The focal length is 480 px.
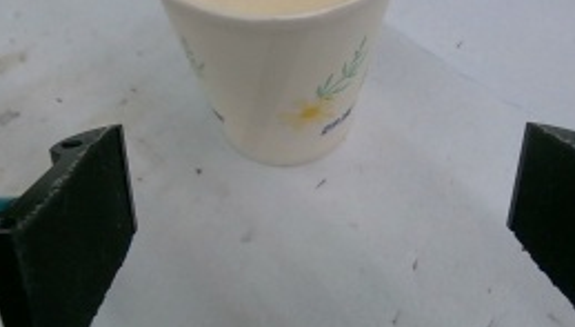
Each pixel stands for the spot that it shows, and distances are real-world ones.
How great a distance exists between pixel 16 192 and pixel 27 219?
120 mm

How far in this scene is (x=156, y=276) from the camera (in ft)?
0.514

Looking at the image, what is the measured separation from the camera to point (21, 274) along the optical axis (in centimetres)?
6.6

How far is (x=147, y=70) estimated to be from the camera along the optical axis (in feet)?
0.658

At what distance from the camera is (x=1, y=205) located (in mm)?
75

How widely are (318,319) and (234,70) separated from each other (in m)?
0.080

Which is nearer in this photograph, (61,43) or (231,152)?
(231,152)

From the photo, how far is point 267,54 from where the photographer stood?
0.115 m

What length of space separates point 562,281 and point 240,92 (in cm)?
8.9

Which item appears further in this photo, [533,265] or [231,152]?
[231,152]

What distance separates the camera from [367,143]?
0.180m

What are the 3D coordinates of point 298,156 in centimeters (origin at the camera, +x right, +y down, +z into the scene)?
(0.4, -0.2, 17.0)

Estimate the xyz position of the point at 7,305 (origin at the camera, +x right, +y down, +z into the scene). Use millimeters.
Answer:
(-40, 20, 67)

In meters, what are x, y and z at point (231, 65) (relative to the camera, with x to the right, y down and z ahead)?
(-0.014, -0.025, 0.122)

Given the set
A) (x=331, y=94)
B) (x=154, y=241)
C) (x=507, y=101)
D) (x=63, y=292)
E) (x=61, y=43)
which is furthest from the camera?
(x=61, y=43)

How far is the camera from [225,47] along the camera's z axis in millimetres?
115

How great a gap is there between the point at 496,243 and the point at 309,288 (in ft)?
0.210

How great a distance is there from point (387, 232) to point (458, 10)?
0.368 ft

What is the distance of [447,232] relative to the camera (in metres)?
0.162

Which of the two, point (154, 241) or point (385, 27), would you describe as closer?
point (154, 241)

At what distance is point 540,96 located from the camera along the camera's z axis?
0.622ft

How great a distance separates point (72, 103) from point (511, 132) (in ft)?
0.561

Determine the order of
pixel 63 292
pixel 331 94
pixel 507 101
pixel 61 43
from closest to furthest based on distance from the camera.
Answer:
pixel 63 292 → pixel 331 94 → pixel 507 101 → pixel 61 43
